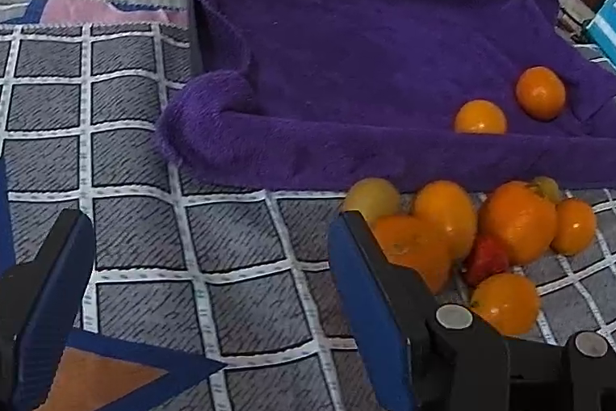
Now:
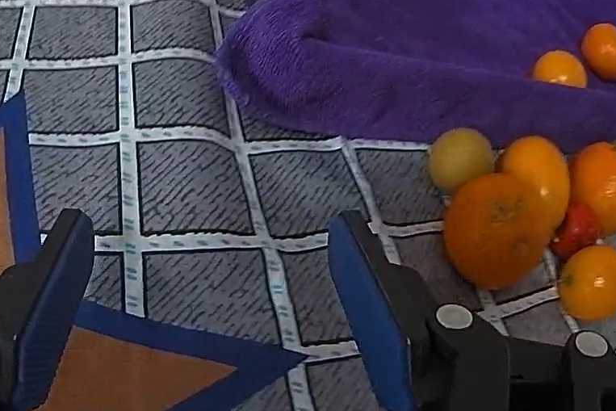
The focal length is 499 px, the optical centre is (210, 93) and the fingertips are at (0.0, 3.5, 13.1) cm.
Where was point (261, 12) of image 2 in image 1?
[192, 90]
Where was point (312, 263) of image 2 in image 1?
[235, 292]
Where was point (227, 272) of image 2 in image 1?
[162, 299]
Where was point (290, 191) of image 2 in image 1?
[218, 235]
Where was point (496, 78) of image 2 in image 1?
[400, 134]
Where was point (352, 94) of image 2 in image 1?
[269, 156]
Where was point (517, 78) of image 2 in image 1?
[430, 131]
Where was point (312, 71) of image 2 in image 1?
[230, 139]
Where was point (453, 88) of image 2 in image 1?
[357, 146]
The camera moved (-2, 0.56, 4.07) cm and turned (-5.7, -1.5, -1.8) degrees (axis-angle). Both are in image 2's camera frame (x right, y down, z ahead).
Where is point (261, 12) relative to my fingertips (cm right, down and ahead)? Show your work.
Match in image 1: (192, 90)
Lens distortion: small
With the camera's turn undone = (192, 90) rotated by (5.7, 1.5, 1.8) degrees = (206, 40)
Parallax in x = 206 - 261 = -55 px
Pixels from centre = 206 - 210 = -4 px
Depth = (focal length * move right - pixels from centre * move ahead) / parallax = (499 * (-2) - (-4) * 4.07) / (-55) = (-998 - (-16.28)) / (-55) = -981.72 / (-55) = 17.8 cm
Right of the camera = (x - centre x) * depth / focal length = (261 - 210) * 17.8 / 499 = 1.8 cm
Down from the camera = (y - centre y) * depth / focal length = (12 - 93) * 17.8 / 499 = -2.9 cm
Offset = (right, down, depth) - fingertips = (1.8, -2.9, 17.8) - (0.0, 3.5, 13.1) = (1.8, -6.4, 4.7) cm
Between the fingers? no
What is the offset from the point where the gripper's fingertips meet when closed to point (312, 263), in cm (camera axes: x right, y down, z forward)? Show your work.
Match in image 1: (235, 292)
Lens distortion: too large to triangulate
Estimated depth: about 14.7 cm
Right of the camera: about 3.2 cm
Down from the camera: about 5.3 cm
Offset = (right, down, depth) - fingertips = (3.2, 5.3, 14.7) - (0.0, 3.5, 13.1) = (3.2, 1.8, 1.6) cm
Between the fingers? no
